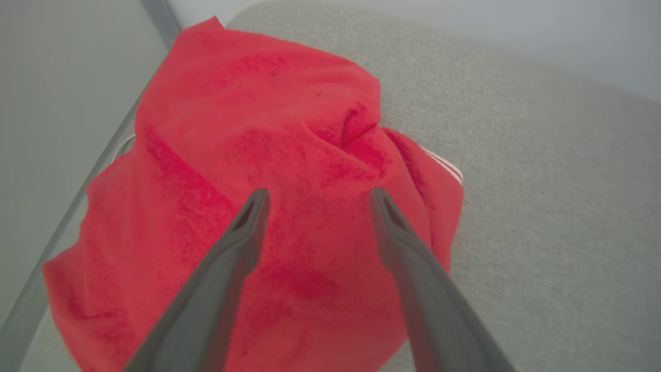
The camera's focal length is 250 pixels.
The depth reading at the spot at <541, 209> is 20.1 centimetres.
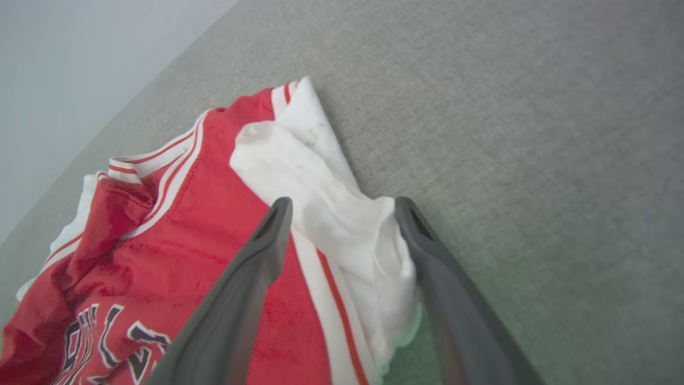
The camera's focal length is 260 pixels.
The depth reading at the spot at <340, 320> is 10.5 centimetres.
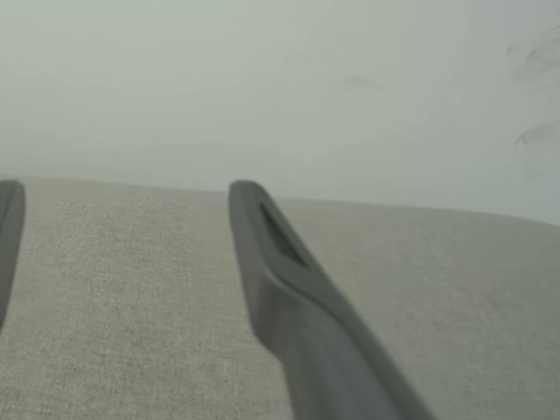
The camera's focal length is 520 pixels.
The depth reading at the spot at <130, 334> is 30.0 centimetres.
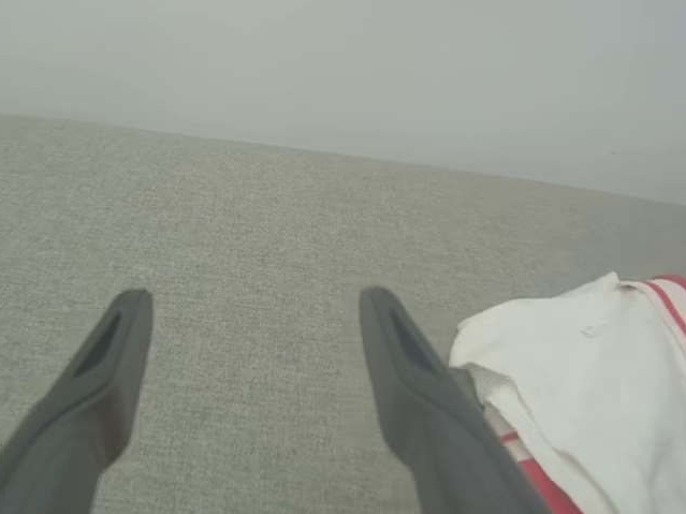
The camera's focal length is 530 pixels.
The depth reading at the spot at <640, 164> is 65.3 centimetres.
